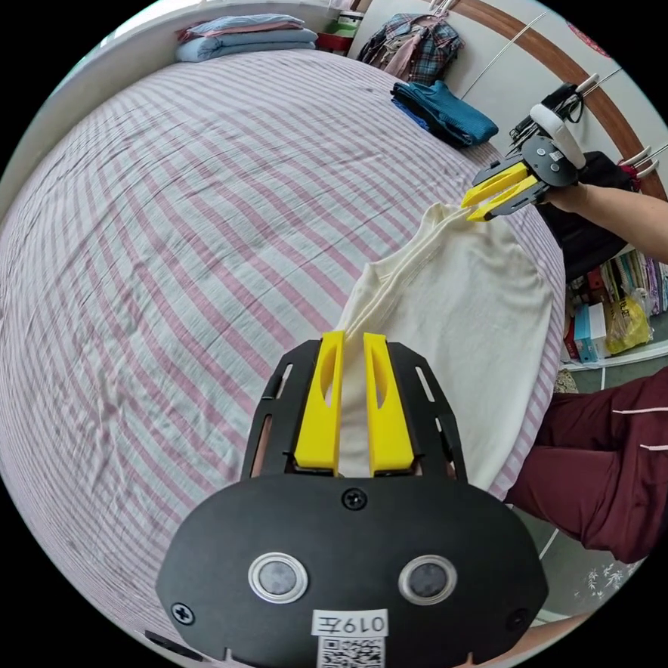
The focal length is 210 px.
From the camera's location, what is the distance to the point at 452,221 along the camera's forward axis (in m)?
0.27

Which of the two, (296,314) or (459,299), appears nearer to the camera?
(296,314)

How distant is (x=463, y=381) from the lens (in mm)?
237

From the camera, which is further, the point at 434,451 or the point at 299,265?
the point at 299,265

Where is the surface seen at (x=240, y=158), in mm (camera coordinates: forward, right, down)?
(230, -141, -255)

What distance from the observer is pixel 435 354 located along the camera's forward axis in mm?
229

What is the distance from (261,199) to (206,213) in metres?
0.07

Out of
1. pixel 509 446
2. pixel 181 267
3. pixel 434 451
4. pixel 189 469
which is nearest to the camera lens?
pixel 434 451

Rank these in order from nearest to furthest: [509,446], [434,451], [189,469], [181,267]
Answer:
[434,451] < [189,469] < [181,267] < [509,446]

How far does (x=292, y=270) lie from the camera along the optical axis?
8.61 inches

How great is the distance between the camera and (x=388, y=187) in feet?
0.91

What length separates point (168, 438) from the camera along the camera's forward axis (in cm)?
16.6

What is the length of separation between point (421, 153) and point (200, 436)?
0.60 meters

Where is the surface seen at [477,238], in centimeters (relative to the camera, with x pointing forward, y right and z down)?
(29.2, 24.6, -16.6)

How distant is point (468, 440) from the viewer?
0.22 metres

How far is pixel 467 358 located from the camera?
245 millimetres

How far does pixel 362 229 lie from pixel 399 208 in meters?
0.08

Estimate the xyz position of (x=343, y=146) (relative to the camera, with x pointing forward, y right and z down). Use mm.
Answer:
(281, 11, -321)

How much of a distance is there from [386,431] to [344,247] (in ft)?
0.71

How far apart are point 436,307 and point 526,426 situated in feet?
0.92

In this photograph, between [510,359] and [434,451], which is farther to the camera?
[510,359]

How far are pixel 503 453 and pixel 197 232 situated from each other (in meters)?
0.52

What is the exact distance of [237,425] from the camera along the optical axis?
184 millimetres
